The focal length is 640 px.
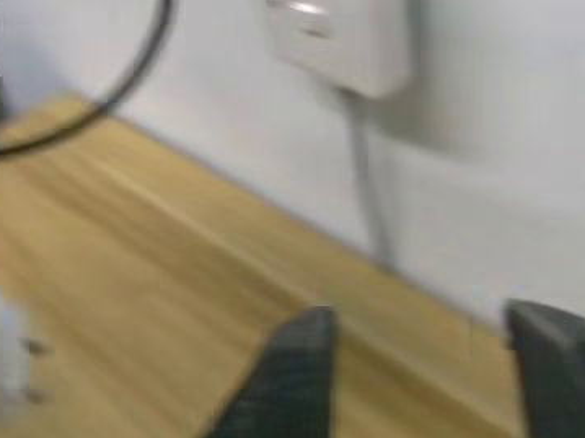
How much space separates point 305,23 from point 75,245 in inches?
11.94

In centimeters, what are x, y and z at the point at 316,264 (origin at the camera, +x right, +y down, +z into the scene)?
(1.8, 3.3, 45.6)

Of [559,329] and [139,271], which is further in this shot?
[139,271]

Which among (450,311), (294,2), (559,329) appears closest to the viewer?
(559,329)

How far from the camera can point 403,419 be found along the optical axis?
1.172 feet

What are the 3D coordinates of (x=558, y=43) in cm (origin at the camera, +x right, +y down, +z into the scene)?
(10.5, -7.0, 24.5)

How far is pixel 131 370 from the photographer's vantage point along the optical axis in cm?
42.2

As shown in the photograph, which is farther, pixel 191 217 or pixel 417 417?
pixel 191 217

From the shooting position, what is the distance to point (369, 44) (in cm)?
28.4

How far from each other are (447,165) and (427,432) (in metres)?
0.150

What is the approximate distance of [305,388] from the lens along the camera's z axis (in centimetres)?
7.4

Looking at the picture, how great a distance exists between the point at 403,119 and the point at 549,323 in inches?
10.84

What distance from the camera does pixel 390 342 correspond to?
1.299ft

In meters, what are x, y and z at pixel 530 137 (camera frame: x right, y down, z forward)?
(0.110, -0.037, 0.286)

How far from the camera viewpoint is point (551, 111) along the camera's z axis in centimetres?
26.8

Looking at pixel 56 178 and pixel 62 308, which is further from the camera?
pixel 56 178

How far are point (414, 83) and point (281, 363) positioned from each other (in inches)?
10.39

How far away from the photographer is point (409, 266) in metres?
0.438

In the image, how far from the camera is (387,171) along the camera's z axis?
39.2 centimetres

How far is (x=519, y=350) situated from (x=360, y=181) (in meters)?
0.341

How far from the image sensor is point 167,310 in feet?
1.490

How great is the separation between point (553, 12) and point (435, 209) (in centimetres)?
15.9

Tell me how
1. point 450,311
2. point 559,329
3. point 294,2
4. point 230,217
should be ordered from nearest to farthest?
1. point 559,329
2. point 294,2
3. point 450,311
4. point 230,217
